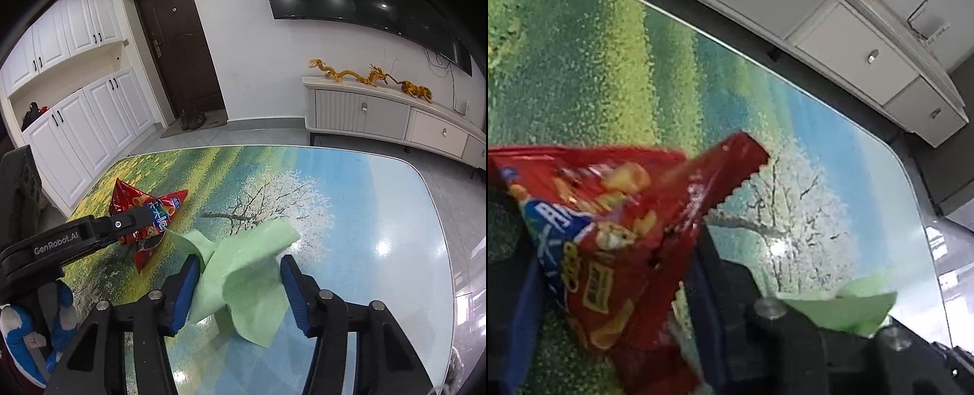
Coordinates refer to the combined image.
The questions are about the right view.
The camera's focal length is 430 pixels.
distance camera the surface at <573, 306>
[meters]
0.104 m.
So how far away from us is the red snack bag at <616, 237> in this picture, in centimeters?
9.9 cm.
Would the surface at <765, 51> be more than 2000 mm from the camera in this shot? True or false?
False.
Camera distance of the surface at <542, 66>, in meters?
0.156 m.
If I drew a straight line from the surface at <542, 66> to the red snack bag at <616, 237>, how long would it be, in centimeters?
9.7 cm.
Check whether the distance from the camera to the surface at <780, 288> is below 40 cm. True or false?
True.
